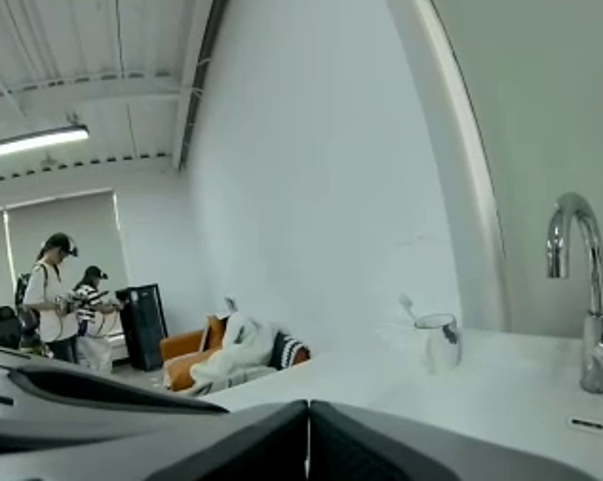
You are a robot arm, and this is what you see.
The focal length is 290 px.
Query: Need the farther of the cup seen at (438, 333) and the surface at (362, 286) from the camera.
Result: The surface at (362, 286), I'd say.
Query: How far from the camera would you say the surface at (145, 375) is (meters)?
Result: Looks like 2.74 meters.
Query: Tell me how far it is between the cup seen at (438, 333) and the surface at (153, 291). Use meters.
Result: Roughly 3.29 meters.
Query: How far is the surface at (149, 282) from me, looking through this camera (meters)?
Result: About 3.35 meters from the camera.
Query: Give me the depth of the surface at (158, 170). Use meters.
Result: 3.62 meters or so.
Query: Estimate the extra distance from the camera to the surface at (56, 124) compared with the surface at (263, 97). Use meters.
Result: I'd say 1.13 meters.
Query: depth from camera for the surface at (153, 291)
Use meters.
Result: Its depth is about 3.07 meters.
